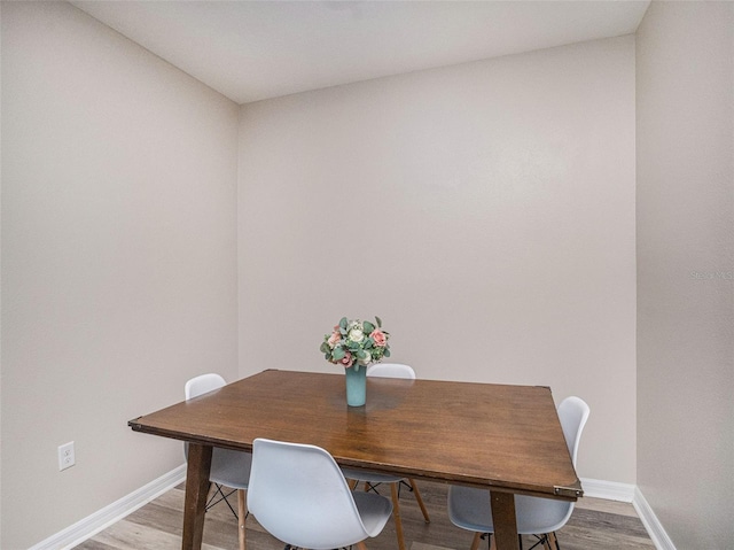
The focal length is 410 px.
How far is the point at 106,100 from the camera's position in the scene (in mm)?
2266

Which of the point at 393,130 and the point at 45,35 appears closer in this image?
the point at 45,35

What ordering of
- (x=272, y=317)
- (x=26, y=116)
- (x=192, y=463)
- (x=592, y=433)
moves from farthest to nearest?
(x=272, y=317) > (x=592, y=433) > (x=26, y=116) > (x=192, y=463)

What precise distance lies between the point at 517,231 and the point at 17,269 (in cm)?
263

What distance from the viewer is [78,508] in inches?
81.8

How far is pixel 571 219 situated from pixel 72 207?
9.04ft

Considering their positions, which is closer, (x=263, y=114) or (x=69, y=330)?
(x=69, y=330)

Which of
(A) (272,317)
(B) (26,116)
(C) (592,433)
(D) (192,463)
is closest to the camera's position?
(D) (192,463)

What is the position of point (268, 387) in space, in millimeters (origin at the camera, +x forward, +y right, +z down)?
(2023, -485, 555)

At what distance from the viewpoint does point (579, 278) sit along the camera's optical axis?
2449mm

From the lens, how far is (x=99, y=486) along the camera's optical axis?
2.19 metres

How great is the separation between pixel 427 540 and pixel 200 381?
1360 mm

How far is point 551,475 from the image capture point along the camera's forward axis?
108 centimetres

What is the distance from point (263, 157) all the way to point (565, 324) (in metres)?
2.50

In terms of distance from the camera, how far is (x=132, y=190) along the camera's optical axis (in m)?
2.41

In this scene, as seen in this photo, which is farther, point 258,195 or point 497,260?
point 258,195

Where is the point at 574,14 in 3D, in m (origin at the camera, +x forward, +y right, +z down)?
(2.18, 1.10, -1.38)

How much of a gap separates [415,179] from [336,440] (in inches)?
76.0

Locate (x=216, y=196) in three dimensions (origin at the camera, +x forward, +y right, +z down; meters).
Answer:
(3.10, -1.14, -0.59)

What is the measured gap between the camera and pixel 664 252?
195 cm

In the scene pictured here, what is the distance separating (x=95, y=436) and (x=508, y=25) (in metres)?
3.16

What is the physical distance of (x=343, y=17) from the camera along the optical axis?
219 cm

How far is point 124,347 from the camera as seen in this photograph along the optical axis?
2.35m
